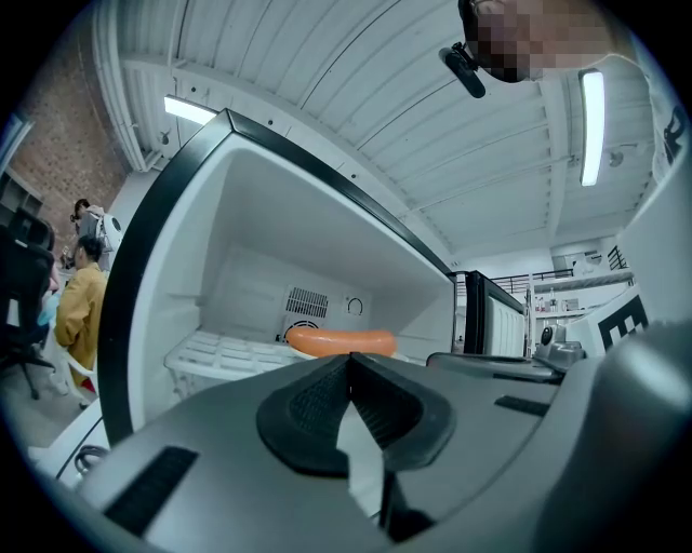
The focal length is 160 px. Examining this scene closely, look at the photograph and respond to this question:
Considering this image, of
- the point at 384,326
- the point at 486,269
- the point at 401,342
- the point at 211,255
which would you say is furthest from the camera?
the point at 486,269

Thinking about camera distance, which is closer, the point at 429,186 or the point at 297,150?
the point at 297,150

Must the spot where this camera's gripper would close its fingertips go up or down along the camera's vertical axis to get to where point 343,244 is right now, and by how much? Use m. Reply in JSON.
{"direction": "up", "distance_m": 0.091}

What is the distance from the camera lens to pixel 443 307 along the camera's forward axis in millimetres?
281

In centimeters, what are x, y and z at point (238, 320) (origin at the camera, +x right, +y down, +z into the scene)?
(-18.0, 7.4, 23.4)

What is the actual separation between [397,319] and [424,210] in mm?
2479

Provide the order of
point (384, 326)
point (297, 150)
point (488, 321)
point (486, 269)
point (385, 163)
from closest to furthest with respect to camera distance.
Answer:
1. point (297, 150)
2. point (488, 321)
3. point (384, 326)
4. point (385, 163)
5. point (486, 269)

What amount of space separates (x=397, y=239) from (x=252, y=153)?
158 mm

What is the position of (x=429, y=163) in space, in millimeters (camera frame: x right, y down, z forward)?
(934, -1280, 1534)

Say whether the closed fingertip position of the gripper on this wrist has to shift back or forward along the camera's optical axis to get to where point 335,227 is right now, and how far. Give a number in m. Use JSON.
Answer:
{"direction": "forward", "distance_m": 0.055}

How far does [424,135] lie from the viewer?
4.076ft

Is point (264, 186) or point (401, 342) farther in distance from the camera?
point (401, 342)

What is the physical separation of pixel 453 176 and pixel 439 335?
7.156 ft

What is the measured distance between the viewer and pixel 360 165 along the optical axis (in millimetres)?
1550

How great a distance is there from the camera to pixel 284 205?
13.8cm

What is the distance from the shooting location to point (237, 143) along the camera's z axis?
80 millimetres

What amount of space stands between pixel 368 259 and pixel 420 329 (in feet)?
0.620

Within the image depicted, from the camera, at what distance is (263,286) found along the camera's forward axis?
0.881 feet

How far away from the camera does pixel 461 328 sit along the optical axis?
264 millimetres

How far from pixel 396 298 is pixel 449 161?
199.4 centimetres

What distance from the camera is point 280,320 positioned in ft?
0.925

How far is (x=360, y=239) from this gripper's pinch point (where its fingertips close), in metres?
0.118

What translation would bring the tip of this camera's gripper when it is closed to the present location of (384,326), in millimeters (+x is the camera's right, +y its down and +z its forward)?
(78, 68, 260)

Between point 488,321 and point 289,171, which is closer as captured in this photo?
point 289,171

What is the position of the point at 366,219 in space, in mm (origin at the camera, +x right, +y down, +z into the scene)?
(17, -53, 151)

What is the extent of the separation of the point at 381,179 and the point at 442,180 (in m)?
0.799

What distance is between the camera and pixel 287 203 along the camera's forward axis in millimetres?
136
